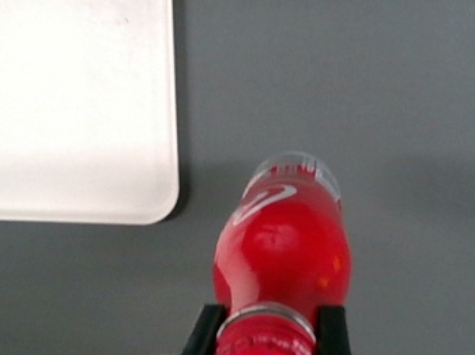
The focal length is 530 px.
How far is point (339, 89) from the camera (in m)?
0.442
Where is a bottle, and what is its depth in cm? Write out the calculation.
Location: (283, 260)
Opposite edges: (217, 298), (344, 301)
Size in the image = sqrt((344 - 217)^2 + (301 - 298)^2) = 127 px
Real size ≈ 4.3 cm
Distance = focal length * real size / size in the image = 530 * 4.3 / 127 = 17.9 cm
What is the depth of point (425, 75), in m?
0.437
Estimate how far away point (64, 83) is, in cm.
44.8
